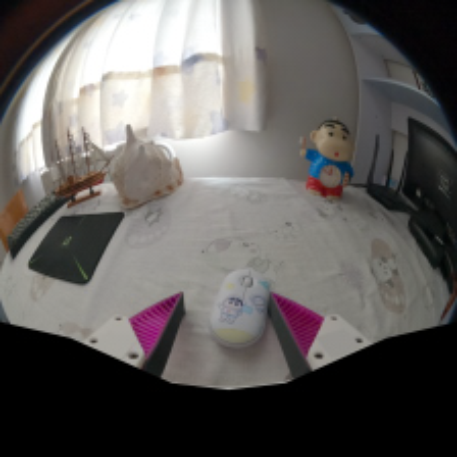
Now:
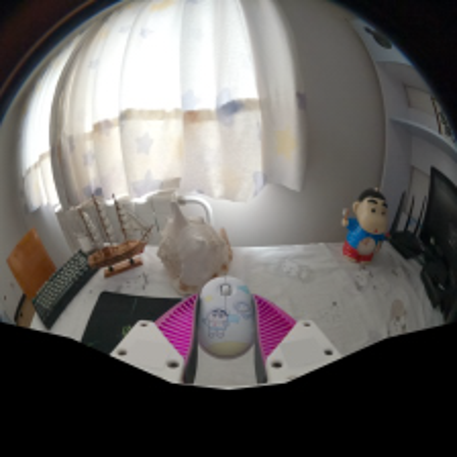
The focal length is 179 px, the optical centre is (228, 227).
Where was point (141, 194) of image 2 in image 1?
[113, 142]
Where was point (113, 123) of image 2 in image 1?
[96, 86]
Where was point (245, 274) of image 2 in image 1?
[190, 194]
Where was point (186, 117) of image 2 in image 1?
[155, 72]
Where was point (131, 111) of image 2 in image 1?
[112, 73]
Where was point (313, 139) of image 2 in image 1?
[277, 90]
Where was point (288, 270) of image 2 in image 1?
[237, 192]
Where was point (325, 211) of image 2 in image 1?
[293, 160]
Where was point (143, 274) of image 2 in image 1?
[98, 200]
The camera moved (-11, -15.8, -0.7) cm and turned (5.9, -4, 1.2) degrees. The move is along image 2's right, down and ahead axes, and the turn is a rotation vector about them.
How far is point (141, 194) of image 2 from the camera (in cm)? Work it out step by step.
Same point in image 1: (113, 142)
Lens distortion: too large to triangulate
Depth by eye ≈ 64.0 cm
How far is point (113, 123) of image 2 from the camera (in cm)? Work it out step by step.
Same point in image 1: (96, 86)
Lens distortion: too large to triangulate
Depth by eye ≈ 50.8 cm
